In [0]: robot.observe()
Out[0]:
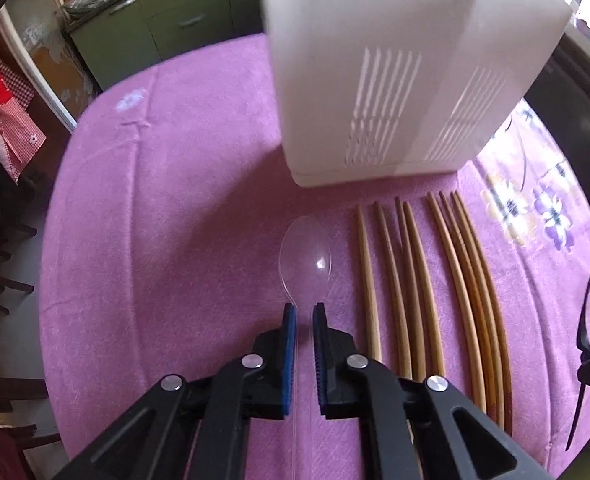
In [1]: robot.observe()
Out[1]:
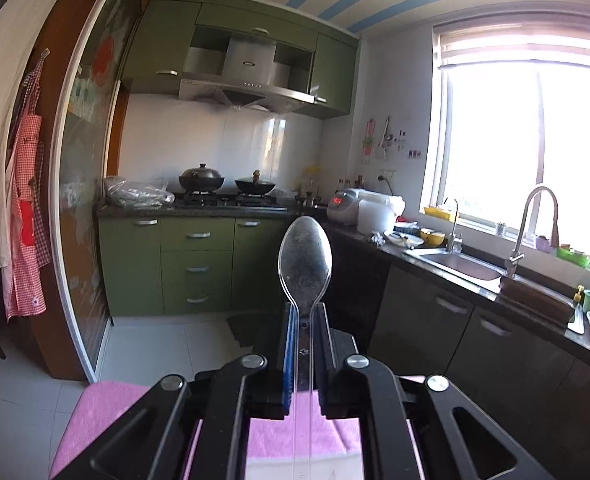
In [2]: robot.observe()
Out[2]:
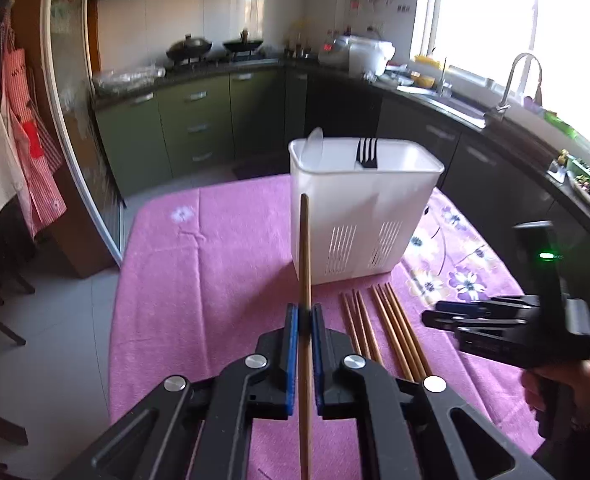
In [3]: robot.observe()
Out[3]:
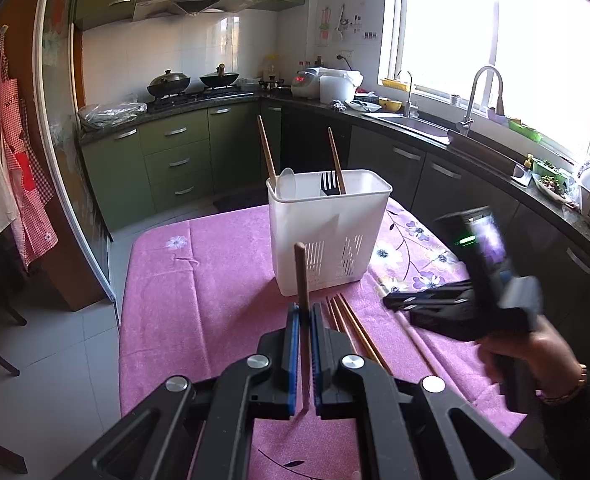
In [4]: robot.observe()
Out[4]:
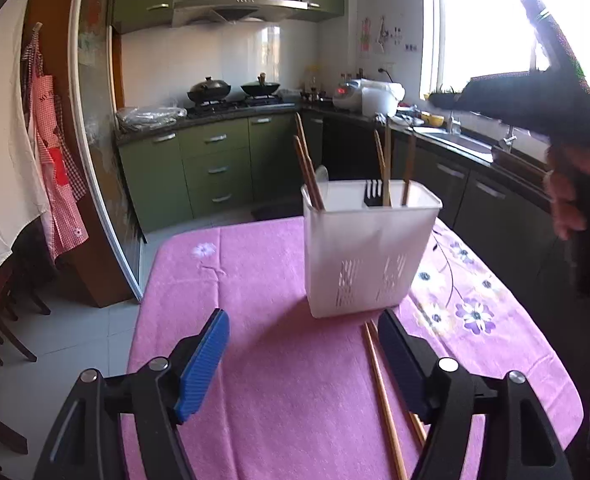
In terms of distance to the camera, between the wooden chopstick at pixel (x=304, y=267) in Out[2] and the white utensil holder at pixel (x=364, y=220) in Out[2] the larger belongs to the white utensil holder.
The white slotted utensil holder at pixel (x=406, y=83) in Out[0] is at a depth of 3 inches.
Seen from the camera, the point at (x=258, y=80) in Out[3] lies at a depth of 74 inches.
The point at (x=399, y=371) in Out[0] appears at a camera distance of 5 inches.
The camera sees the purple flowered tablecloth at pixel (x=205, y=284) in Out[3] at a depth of 15 inches.
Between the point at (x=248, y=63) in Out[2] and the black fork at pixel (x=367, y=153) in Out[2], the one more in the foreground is the black fork at pixel (x=367, y=153) in Out[2].
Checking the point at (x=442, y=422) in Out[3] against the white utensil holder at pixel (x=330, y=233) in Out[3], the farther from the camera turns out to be the white utensil holder at pixel (x=330, y=233) in Out[3].
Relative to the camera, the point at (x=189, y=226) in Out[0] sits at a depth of 6 inches.
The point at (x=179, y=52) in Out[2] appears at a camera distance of 48 inches.
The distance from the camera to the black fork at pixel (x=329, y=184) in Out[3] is 13 inches.
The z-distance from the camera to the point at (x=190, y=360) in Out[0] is 5 inches.
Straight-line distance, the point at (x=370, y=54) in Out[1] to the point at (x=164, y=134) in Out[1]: 71 inches.
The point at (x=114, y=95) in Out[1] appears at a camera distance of 46 inches.
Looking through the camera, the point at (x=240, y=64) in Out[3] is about 74 inches away.
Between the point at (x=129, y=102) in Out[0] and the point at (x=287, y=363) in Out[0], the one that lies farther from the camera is the point at (x=129, y=102) in Out[0].
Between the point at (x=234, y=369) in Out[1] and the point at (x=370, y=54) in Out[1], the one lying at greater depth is the point at (x=370, y=54) in Out[1].
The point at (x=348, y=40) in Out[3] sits 57 inches from the camera.
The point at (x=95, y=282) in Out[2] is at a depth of 44 inches.
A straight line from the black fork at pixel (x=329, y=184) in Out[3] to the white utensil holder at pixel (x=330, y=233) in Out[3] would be 3 inches long.
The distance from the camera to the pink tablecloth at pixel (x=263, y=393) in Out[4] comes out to 9 inches.
